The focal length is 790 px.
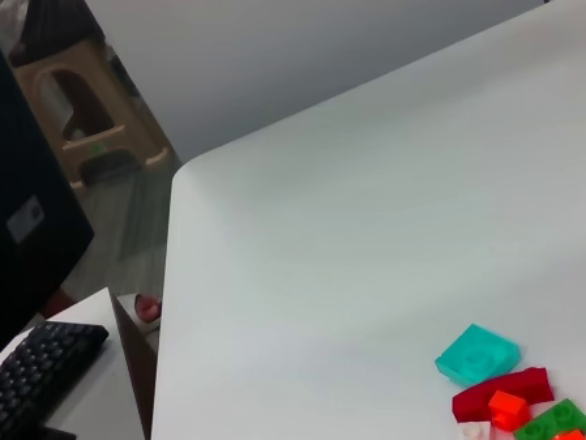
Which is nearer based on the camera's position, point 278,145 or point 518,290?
point 518,290

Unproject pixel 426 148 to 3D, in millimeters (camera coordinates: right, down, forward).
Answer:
(100, -54, 593)

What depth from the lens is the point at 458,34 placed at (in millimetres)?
741

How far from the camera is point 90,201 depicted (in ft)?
8.41

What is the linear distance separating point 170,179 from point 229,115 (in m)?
1.72

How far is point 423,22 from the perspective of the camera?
73.2cm

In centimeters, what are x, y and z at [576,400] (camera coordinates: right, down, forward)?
(13.4, 8.5, 36.7)

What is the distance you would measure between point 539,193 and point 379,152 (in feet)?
0.50

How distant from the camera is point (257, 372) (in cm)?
47.8

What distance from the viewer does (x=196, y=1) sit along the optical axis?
71.3 cm

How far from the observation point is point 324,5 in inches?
28.31

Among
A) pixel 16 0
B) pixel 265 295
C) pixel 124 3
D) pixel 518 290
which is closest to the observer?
pixel 518 290

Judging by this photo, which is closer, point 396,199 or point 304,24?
point 396,199

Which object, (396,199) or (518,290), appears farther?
(396,199)

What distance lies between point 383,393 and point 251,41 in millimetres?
414

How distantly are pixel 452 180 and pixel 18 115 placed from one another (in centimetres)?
50.4

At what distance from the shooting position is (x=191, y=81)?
757 millimetres

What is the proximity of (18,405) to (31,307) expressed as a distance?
0.11 m

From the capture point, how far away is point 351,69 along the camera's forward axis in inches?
29.75

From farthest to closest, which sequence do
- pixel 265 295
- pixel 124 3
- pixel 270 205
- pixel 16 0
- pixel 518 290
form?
pixel 16 0 → pixel 124 3 → pixel 270 205 → pixel 265 295 → pixel 518 290

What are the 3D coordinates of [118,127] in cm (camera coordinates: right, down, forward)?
(-55.8, -29.5, 257.9)

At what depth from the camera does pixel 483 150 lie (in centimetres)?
55.8

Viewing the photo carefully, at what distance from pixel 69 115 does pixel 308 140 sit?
2.16m
